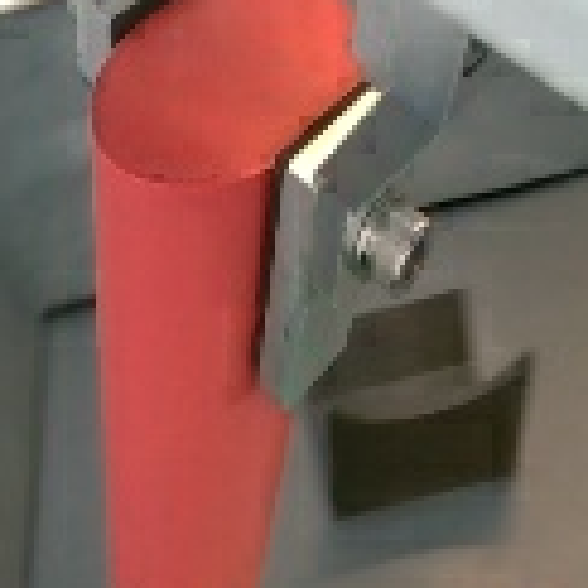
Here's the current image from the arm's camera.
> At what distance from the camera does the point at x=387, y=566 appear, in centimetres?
46.7
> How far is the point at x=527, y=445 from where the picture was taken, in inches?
20.4
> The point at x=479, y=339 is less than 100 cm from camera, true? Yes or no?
Yes
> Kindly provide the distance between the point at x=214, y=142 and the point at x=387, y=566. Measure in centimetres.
37.8
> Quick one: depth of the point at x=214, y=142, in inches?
4.9
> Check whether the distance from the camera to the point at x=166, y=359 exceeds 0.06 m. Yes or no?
Yes
